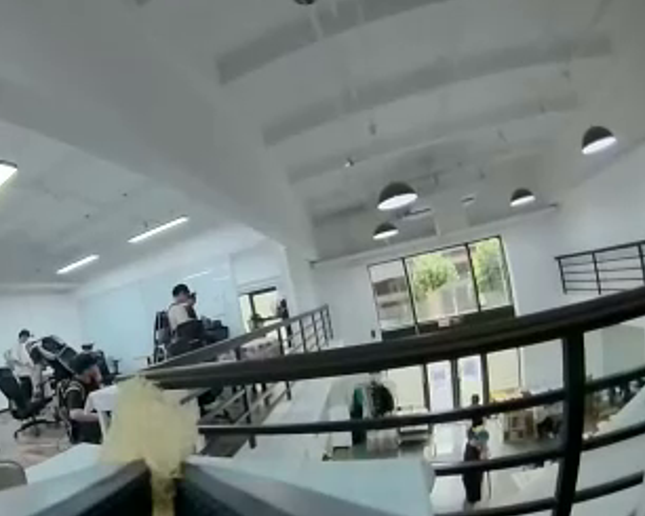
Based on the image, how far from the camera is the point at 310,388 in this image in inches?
159.46

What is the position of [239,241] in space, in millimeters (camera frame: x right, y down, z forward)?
(-1323, -298, 5208)

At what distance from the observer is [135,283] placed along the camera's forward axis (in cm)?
479.9

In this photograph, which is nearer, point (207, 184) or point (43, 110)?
point (43, 110)

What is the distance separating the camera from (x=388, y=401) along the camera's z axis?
21.860ft

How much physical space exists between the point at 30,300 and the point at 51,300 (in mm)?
411

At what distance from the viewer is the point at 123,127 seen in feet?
4.39

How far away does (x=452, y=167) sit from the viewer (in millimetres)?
6507

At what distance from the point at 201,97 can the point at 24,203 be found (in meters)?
2.93

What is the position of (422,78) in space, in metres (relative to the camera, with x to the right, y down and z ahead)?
(1.398, -2.237, 4.235)

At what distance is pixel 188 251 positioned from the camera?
5070mm

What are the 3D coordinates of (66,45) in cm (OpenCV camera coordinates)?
(-101.0, -105.7, 102.8)

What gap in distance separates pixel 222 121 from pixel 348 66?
161.1cm

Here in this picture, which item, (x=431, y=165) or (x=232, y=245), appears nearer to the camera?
(x=232, y=245)

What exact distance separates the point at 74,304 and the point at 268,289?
3.69m

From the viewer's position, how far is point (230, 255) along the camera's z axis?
5.14 meters

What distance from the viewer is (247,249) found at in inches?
207.02

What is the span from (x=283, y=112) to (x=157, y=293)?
341.4cm

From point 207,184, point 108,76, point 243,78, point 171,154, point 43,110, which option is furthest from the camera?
point 243,78

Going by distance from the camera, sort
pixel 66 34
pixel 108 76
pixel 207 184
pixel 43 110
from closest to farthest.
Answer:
pixel 43 110 < pixel 66 34 < pixel 108 76 < pixel 207 184

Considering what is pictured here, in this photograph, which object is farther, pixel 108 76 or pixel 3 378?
pixel 3 378

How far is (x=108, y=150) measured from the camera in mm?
1343

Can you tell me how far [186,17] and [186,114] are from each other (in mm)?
959
